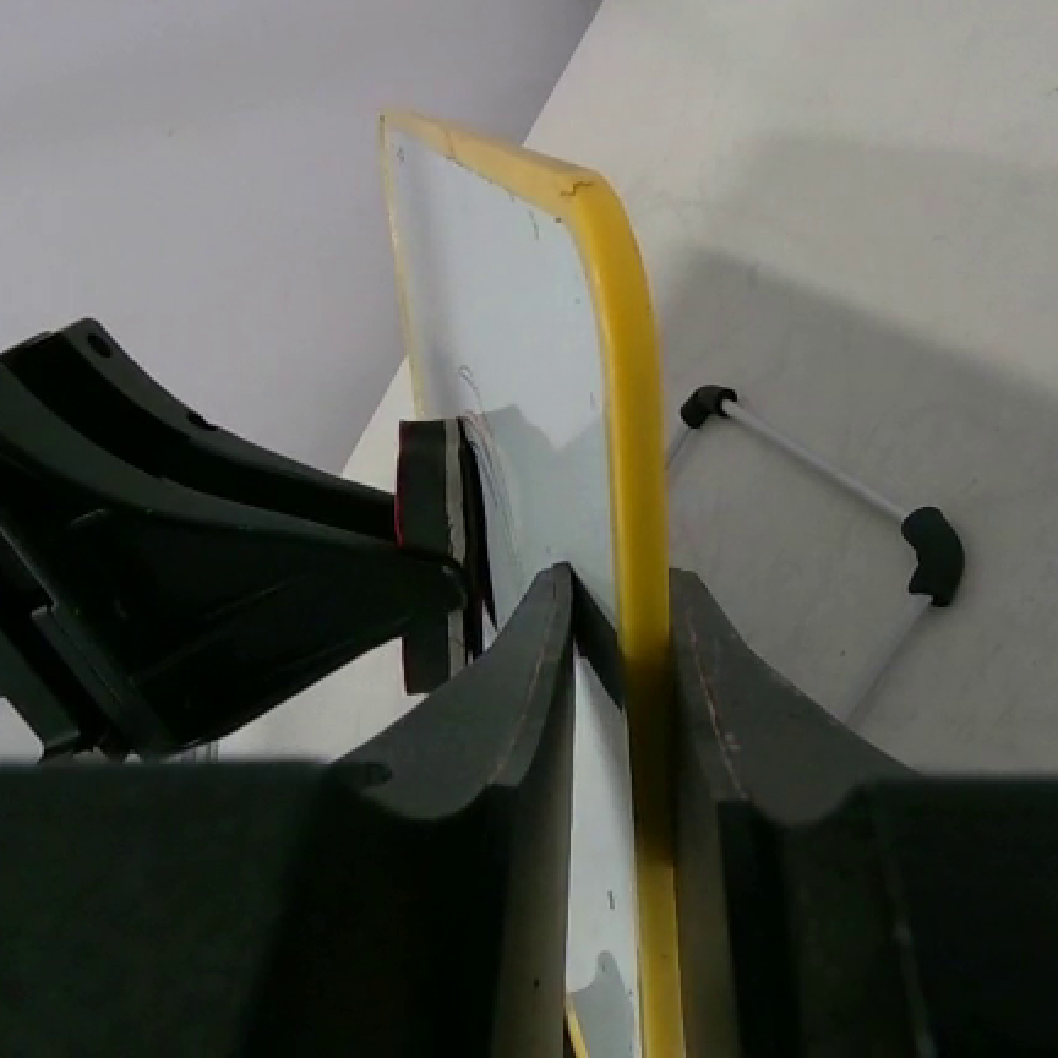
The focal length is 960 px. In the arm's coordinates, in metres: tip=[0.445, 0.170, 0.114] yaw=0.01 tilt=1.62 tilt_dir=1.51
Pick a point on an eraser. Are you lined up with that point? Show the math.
Eraser: at (424, 481)
Spot straight below the gripper: (1027, 791)
Error right in the picture ≈ -0.077 m
Error up in the picture ≈ 0.081 m
Picture right, in the arm's axes = (cos(yaw), sin(yaw)) = (cos(0.01), sin(0.01)) = (1.000, 0.010)
Picture up, in the arm's axes = (-sin(yaw), cos(yaw)) = (-0.010, 1.000)
Move = error right × picture right + error up × picture up = -0.077 × (1.000, 0.010) + 0.081 × (-0.010, 1.000) = (-0.078, 0.080) m
Goal = tip + move = (0.445, 0.170) + (-0.078, 0.080) = (0.367, 0.250) m
Length of the move = √((-0.078)² + 0.080²) = 0.112 m
Lined up (within 0.02 m)? 0.112 ≥ 0.02, so no
